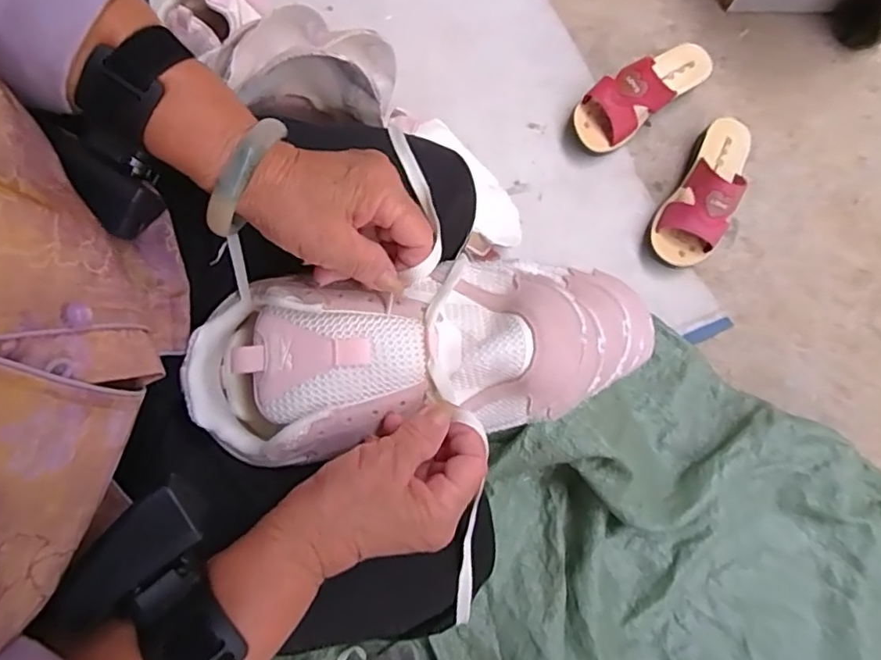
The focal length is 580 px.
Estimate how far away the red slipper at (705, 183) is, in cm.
79.5
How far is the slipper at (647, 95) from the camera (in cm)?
81.8
